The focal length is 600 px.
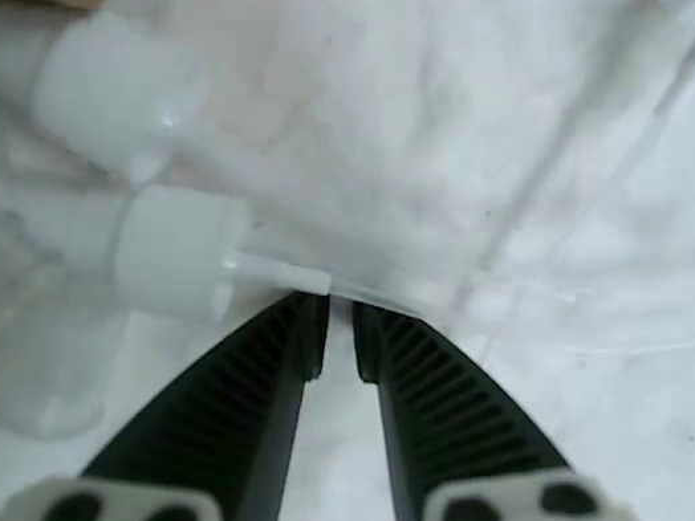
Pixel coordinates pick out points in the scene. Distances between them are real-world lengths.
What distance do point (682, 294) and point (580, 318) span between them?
0.023 m

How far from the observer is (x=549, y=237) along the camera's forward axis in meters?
0.125

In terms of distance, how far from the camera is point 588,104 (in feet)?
0.382

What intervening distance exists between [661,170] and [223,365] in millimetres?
95

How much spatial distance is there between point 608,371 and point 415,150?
0.069 m

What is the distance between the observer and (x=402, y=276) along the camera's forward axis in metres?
0.127

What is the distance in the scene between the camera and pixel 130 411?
0.137 m

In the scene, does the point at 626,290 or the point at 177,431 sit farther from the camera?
the point at 626,290

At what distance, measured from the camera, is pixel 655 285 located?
0.423 feet

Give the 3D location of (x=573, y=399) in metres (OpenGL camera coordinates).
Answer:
(0.053, -0.032, -0.138)

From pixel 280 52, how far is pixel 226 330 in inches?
2.34

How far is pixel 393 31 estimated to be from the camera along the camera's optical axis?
0.111m

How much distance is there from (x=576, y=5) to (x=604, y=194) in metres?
0.038

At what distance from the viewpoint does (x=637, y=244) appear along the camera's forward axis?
126 millimetres

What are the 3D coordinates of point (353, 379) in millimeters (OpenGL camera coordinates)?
(1, -27, -136)

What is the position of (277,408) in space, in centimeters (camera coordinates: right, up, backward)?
(-1.1, -2.4, -9.9)

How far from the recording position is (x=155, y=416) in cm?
9.3

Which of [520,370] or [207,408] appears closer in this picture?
[207,408]

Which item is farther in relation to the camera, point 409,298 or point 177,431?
point 409,298

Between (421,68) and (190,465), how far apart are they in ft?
0.262

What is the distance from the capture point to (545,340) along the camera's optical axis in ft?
0.436
